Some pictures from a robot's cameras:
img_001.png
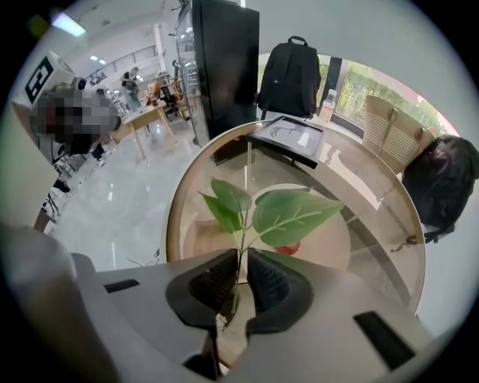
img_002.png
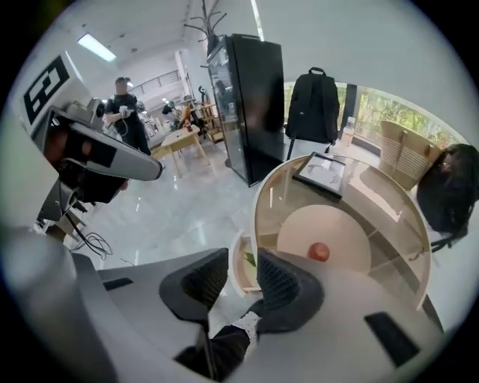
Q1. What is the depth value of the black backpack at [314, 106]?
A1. 54.9 cm

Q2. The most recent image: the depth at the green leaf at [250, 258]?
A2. 52.6 cm

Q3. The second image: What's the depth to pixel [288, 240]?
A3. 45.6 cm

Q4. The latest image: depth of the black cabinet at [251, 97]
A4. 58.4 cm

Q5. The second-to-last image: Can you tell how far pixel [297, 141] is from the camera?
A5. 22.9 cm

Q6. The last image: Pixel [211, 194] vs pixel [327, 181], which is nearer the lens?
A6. pixel [327, 181]

